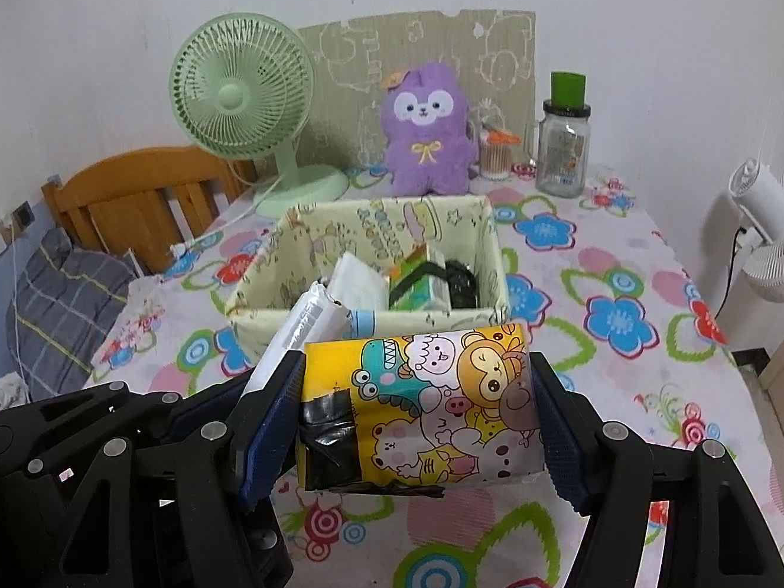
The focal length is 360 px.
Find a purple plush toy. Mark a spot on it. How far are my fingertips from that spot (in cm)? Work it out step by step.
Where the fingertips would meet: at (418, 364), depth ≈ 12.9 cm
Purple plush toy: at (428, 128), depth ≈ 50.9 cm
Forward = object depth − fingertip depth = 50.9 − 12.9 = 38.0 cm
Right of the fingertips ≈ 1.8 cm
Down from the fingertips ≈ -23.5 cm
Straight-line distance = √(forward² + right² + down²) = √(38.0² + 1.8² + (-23.5)²) = 44.7 cm
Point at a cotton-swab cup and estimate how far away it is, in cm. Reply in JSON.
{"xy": [494, 156], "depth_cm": 55.8}
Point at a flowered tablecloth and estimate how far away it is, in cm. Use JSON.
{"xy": [623, 378], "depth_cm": 26.2}
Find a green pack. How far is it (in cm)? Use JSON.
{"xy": [420, 288], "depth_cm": 29.1}
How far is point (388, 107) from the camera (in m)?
0.537
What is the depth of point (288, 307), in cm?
31.3
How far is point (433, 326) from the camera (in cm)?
21.6
